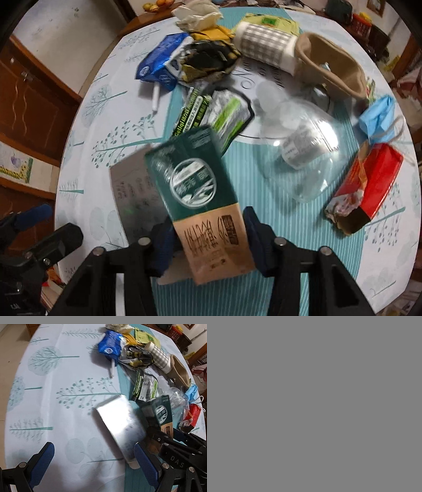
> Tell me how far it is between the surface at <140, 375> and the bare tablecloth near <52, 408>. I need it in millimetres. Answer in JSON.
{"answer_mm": 206}
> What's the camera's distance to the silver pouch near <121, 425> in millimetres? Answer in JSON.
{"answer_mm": 187}
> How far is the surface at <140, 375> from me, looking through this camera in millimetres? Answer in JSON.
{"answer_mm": 234}
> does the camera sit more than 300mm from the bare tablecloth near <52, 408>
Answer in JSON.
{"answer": false}
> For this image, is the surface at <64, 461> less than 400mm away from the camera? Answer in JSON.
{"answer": true}
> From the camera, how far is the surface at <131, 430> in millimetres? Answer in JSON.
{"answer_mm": 190}
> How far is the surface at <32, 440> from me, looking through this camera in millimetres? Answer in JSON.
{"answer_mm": 155}
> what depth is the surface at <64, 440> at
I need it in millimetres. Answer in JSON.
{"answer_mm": 170}
